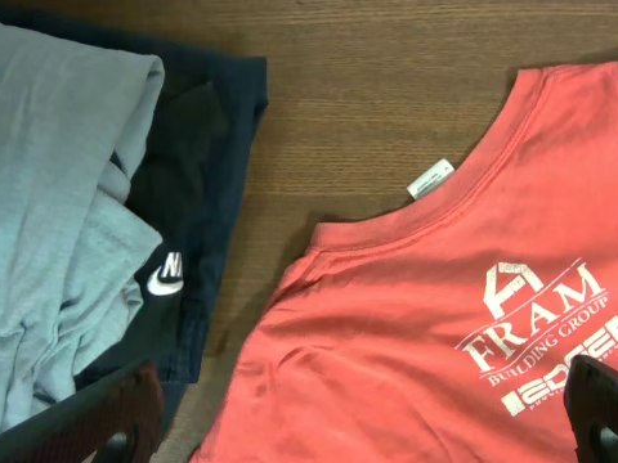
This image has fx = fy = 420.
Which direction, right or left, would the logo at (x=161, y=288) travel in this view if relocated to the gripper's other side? right
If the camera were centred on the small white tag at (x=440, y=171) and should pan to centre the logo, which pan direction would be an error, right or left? right
